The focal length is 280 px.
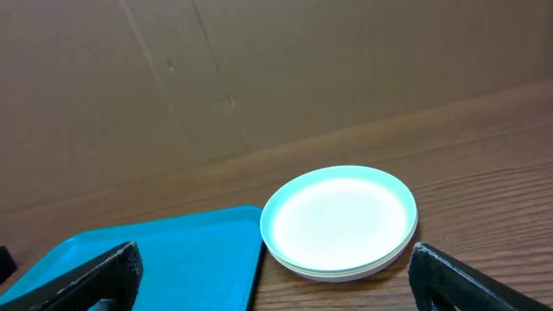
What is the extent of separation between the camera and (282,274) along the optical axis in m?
0.319

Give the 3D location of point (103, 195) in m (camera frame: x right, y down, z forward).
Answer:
(-0.430, 0.104, 0.701)

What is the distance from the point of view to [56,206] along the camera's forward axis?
0.739 meters

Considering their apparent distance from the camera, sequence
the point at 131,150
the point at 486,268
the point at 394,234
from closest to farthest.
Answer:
1. the point at 486,268
2. the point at 394,234
3. the point at 131,150

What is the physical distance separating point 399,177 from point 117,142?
633mm

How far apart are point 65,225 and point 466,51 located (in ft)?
2.935

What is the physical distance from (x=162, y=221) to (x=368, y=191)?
1.093 feet

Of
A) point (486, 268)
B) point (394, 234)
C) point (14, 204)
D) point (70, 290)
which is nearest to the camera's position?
point (70, 290)

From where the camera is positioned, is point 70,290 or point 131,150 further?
point 131,150

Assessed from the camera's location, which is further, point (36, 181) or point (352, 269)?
point (36, 181)

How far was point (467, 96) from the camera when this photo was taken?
1.806 feet

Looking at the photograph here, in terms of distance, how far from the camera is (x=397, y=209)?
0.333m

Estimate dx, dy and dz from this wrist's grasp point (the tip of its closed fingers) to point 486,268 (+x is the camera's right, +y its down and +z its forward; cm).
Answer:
(19.4, 6.9, 15.8)

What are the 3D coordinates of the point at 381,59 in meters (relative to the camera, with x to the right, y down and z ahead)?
(0.207, -0.184, 0.538)

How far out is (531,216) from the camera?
11.16 inches

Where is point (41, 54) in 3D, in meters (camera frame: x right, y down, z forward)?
(-0.505, -0.217, 0.604)

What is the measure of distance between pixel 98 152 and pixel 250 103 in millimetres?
416

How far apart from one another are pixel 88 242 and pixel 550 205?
669 mm

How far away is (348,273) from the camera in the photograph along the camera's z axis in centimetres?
26.8

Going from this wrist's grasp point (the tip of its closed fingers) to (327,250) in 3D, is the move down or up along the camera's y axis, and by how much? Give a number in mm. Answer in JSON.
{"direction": "down", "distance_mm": 74}

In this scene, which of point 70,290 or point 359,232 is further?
point 359,232

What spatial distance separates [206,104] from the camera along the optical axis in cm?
61.7

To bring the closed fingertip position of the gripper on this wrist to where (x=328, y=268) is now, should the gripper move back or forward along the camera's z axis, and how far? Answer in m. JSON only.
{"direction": "forward", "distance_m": 0.202}

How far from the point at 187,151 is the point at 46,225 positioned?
1.198ft

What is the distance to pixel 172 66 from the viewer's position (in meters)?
0.587

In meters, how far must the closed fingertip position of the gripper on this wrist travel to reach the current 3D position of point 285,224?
0.281

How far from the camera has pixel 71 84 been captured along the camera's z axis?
0.628 m
